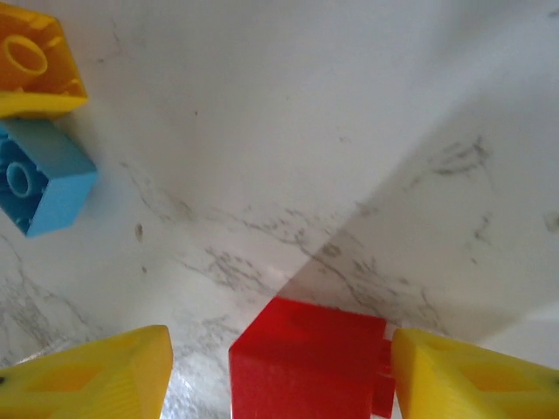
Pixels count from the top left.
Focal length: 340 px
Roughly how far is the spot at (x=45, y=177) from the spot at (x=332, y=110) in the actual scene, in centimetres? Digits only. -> 10.4
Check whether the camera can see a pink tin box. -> no
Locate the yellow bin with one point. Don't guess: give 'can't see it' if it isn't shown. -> can't see it
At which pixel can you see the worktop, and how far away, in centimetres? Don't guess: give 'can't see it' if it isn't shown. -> (x=349, y=131), 9.7 cm
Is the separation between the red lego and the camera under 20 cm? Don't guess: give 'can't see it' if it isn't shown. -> yes
